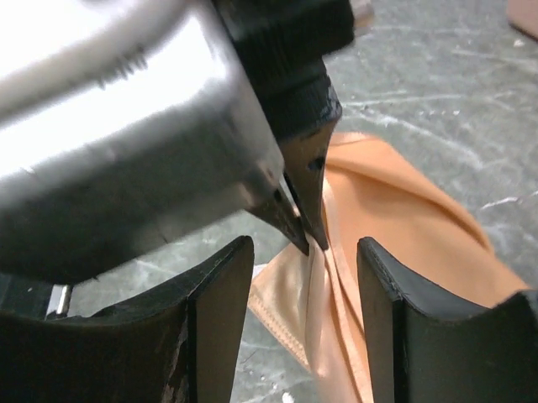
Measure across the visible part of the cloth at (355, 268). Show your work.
Physical size ≈ 14.2 cm
Edge pixels: (272, 333), (449, 196)
Apparent size = √((449 − 272)² + (333 − 196)²) = 224 px
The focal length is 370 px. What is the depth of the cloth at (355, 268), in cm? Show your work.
Distance from the camera = focal length × physical size ÷ apparent size = 370 × 14.2 ÷ 224 = 23.5 cm
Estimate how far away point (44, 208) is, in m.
0.039
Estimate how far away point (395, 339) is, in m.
0.074
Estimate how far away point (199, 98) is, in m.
0.038
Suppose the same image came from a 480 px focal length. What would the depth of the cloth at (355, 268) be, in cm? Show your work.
Distance from the camera = focal length × physical size ÷ apparent size = 480 × 14.2 ÷ 224 = 30.4 cm
